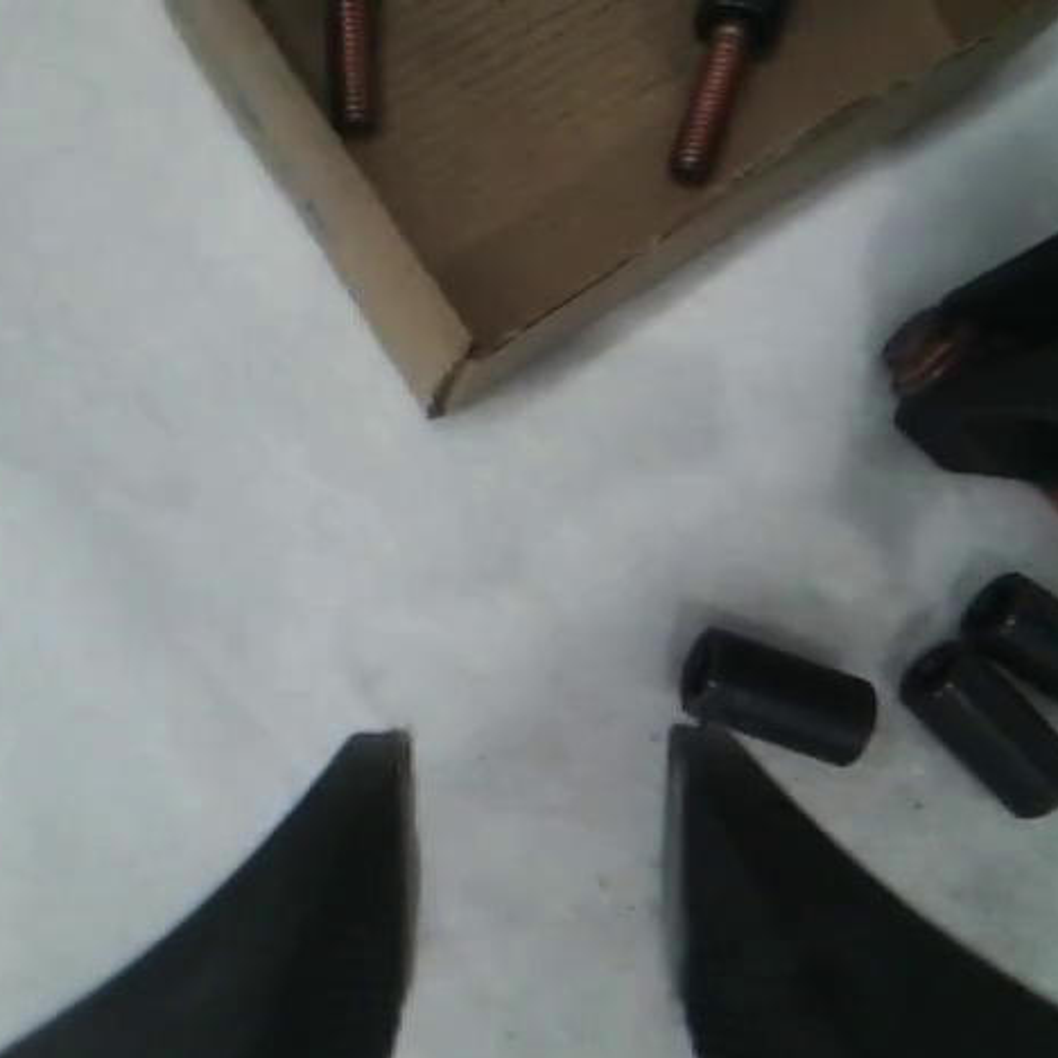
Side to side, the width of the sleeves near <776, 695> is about 17 millimetres.
